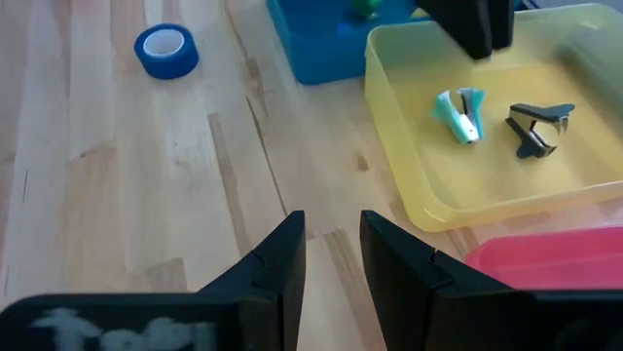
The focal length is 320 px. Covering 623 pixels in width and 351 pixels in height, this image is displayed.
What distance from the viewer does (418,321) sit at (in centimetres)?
7.0

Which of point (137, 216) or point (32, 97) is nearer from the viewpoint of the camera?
point (137, 216)

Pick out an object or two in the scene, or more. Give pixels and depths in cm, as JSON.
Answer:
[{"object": "teal staple remover", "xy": [458, 115], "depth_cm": 29.9}]

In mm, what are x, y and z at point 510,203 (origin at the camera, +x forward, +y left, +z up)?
(212, -134, -19)

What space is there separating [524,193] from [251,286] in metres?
0.300

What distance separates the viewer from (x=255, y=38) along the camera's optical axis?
37.7cm

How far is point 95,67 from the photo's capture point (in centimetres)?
34.9

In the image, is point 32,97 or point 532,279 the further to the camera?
point 32,97

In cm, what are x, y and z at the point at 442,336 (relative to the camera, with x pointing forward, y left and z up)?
(6.0, -2.5, -3.1)

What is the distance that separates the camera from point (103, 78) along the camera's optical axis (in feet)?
1.123

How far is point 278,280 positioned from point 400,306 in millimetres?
35

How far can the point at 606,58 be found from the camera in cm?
31.9

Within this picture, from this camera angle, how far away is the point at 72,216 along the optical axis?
0.872 ft

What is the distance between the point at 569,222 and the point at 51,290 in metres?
0.420

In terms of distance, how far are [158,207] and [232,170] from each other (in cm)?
7.0

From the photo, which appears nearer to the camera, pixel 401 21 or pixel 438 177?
pixel 438 177

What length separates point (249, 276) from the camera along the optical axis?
0.213 feet

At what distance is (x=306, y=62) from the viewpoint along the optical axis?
0.301 metres
